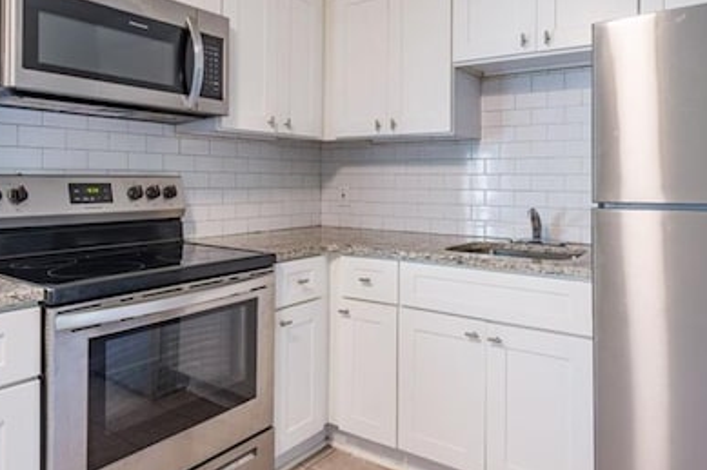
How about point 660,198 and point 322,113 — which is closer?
point 660,198

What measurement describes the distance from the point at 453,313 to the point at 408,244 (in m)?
0.42

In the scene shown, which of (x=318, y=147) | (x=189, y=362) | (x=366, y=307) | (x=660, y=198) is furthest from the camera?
(x=318, y=147)

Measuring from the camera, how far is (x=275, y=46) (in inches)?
98.1

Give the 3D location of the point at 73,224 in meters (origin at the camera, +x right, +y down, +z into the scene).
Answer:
(-1.01, -0.05, 2.11)

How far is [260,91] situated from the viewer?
8.03ft

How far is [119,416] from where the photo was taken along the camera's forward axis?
5.65ft

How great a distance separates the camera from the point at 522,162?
2.49m

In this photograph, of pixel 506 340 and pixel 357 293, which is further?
pixel 357 293

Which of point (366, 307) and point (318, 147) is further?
point (318, 147)

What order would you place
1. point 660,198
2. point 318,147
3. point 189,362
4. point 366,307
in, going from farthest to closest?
point 318,147, point 366,307, point 189,362, point 660,198

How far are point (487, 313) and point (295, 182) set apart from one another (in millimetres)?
1475

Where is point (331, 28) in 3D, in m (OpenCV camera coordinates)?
(-0.11, -1.09, 2.76)

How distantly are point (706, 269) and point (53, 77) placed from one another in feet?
6.28

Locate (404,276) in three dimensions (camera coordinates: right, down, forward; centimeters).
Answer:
(22, 17, 225)

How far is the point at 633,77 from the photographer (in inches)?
50.1

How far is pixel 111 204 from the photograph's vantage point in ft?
7.23

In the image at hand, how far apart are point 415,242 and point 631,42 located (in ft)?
4.57

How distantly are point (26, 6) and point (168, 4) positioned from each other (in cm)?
48

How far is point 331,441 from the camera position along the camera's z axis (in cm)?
264

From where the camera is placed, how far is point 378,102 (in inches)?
103

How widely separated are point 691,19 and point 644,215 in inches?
19.3

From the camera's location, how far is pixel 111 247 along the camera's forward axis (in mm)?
2205
